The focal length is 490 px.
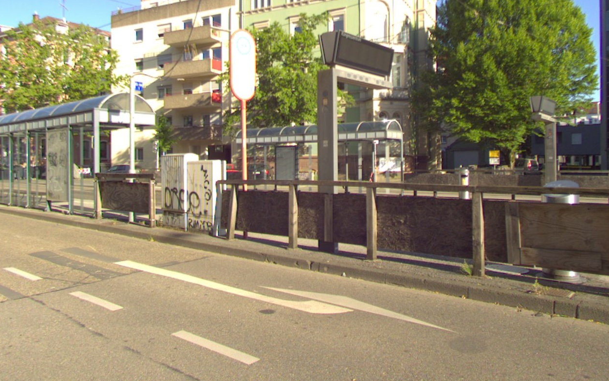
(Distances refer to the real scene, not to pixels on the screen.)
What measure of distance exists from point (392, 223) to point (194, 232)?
4.13m

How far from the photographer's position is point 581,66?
103 feet

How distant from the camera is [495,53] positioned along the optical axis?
92.7ft

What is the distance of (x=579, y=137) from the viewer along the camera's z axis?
212 feet

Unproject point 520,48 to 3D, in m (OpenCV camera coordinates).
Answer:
(12.32, -7.89, 27.48)

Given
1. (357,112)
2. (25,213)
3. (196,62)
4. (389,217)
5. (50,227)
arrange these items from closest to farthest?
(389,217)
(50,227)
(25,213)
(357,112)
(196,62)

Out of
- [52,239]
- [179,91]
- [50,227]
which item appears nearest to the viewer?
[52,239]

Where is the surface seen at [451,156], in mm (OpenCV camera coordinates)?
(15328, -3524, 50999)

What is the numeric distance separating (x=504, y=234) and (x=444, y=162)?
157ft

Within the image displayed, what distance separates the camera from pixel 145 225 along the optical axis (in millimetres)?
10342

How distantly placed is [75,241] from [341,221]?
17.3ft

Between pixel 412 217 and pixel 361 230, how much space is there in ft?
2.65

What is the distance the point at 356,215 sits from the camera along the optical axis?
6761 millimetres

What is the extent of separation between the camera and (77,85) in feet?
140

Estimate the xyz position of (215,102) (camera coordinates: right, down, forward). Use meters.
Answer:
(-7.50, -7.19, 40.25)

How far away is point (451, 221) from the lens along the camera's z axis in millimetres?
5839

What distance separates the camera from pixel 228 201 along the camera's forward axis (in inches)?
338

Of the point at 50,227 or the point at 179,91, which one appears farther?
the point at 179,91

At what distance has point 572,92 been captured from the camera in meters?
31.6

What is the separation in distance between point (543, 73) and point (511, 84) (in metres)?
2.30

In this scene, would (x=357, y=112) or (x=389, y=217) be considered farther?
(x=357, y=112)

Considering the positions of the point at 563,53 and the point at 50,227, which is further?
the point at 563,53

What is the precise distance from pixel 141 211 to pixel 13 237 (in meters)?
2.49
